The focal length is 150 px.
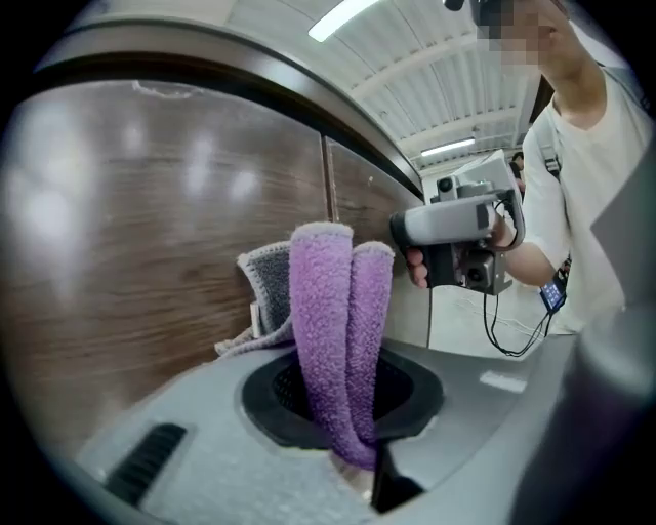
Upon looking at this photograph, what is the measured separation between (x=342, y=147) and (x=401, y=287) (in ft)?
0.736

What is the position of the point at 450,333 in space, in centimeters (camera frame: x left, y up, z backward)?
(-73.5, -45.8, -77.0)

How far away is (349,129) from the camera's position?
5.75 inches

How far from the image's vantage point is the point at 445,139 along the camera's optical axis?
7.812 ft

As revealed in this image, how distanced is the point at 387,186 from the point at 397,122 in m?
3.380

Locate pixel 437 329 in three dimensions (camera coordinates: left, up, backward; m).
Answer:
(-0.696, -0.461, -0.860)

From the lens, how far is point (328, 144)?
0.132m

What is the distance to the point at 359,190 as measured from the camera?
16.3 cm

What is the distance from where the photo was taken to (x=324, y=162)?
0.424 feet

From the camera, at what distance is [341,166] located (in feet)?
0.469

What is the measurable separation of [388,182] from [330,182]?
13.5 cm

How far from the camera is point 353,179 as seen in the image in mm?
156

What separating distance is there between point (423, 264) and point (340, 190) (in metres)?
0.103

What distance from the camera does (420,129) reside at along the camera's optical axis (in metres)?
2.328

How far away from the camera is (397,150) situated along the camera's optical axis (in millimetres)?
251

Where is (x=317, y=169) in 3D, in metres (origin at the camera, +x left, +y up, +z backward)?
(0.013, 0.079, -0.123)
